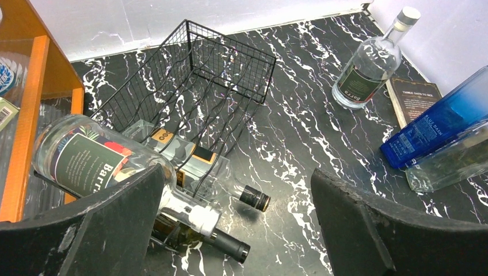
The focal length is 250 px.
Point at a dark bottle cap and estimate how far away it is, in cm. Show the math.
Location: (255, 198)
Endpoints: (242, 192), (268, 205)
Size in the image = √((268 - 242)² + (205 - 192)²) = 29 px
Real size ≈ 4.7 cm
Depth = focal length · real size / size in the image = 250 · 4.7 / 29 = 40.5 cm
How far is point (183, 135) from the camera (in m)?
0.532
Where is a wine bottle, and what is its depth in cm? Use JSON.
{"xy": [87, 157], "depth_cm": 28.0}
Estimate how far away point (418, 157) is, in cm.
49.1
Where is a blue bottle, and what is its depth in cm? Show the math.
Location: (458, 113)
Endpoints: (432, 106), (456, 138)
Size in the image = √((456 - 432)² + (138 - 106)²) = 40 px
Real size ≈ 6.6 cm
Depth = focal length · real size / size in the image = 250 · 6.6 / 40 = 41.2 cm
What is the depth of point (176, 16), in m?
0.631
